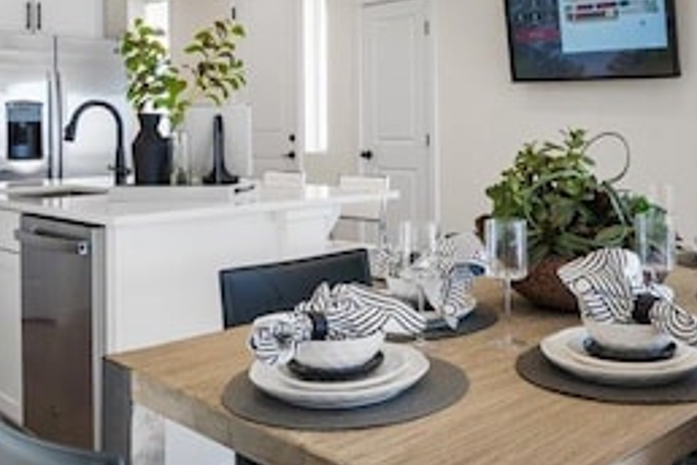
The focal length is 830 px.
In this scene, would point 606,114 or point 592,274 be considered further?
point 606,114

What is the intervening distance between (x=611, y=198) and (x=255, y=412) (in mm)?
888

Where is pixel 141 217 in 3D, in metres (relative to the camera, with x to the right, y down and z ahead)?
(-0.61, -0.06, 2.69)

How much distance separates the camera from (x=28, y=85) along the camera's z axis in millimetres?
5362

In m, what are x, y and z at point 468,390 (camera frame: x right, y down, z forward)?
(0.19, 0.23, 1.26)

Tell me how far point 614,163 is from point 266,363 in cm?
358

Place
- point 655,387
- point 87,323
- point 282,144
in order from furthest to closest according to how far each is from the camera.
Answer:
point 282,144
point 87,323
point 655,387

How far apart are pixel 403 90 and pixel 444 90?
1.25 feet

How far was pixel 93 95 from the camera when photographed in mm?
5654

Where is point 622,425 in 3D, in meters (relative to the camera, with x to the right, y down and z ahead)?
(0.36, 0.25, 1.09)

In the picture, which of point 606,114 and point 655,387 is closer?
point 655,387

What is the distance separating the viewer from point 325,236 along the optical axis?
3204 mm

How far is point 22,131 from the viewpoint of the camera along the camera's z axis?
5.37 m

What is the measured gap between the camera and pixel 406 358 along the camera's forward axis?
135 cm

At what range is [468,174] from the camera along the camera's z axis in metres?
5.14

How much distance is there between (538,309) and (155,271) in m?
1.45

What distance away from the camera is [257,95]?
6.83 metres

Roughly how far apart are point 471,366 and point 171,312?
65.9 inches

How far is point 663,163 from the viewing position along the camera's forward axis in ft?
13.8

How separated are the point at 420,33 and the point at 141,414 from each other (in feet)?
13.9

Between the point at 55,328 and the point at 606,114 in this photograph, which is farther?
the point at 606,114

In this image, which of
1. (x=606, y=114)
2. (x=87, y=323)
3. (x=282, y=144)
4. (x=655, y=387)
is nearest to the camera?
(x=655, y=387)

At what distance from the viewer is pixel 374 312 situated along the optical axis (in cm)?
127
